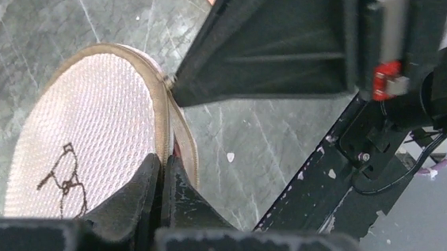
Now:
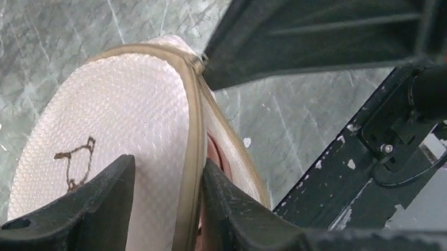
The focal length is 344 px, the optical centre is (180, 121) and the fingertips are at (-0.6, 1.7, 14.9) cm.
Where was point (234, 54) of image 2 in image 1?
[195, 75]
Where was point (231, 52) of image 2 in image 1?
[192, 73]
